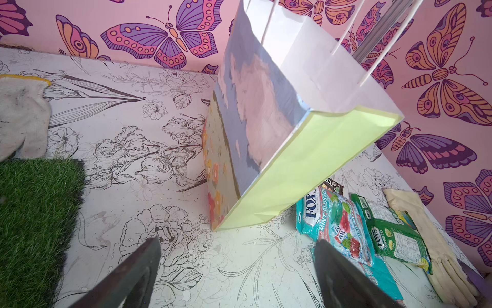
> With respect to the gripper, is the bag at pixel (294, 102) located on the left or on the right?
Right.
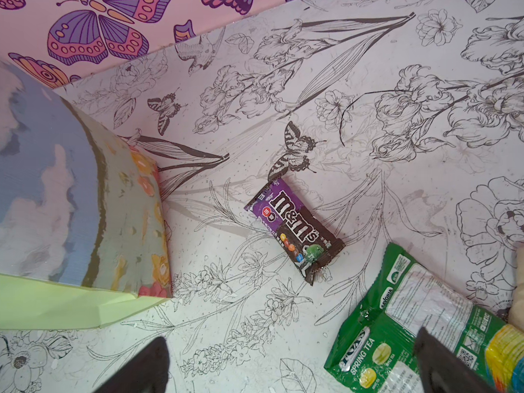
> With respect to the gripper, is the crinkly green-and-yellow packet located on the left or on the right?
Right.
